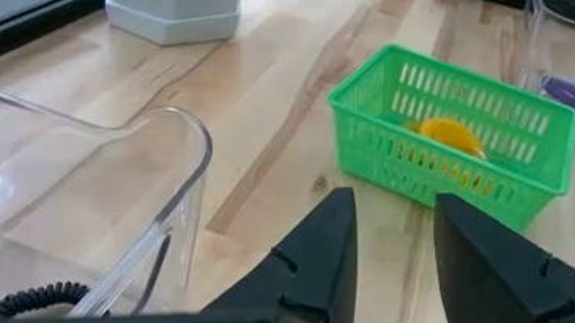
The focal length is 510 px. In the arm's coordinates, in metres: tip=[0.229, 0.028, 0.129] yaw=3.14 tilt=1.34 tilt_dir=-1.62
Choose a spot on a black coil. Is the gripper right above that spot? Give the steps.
Black coil: pixel (41, 298)
Spot straight below the gripper: below the image
Gap right in the image ≈ -0.128 m
Gap up in the image ≈ 0.063 m
Image right, in the arm's axes = (cos(yaw), sin(yaw)) = (cos(3.14), sin(3.14)) = (-1.000, 0.002)
Image up, in the arm's axes = (-sin(yaw), cos(yaw)) = (-0.002, -1.000)
Move = gap right × image right + gap up × image up = -0.128 × (-1.000, 0.002) + 0.063 × (-0.002, -1.000) = (0.128, -0.063) m
Target = tip + move = (0.229, 0.028) + (0.128, -0.063) = (0.357, -0.035) m
Length of the move = √(0.128² + (-0.063)²) = 0.143 m
Lined up (within 0.02 m)? 0.143 ≥ 0.02, so no
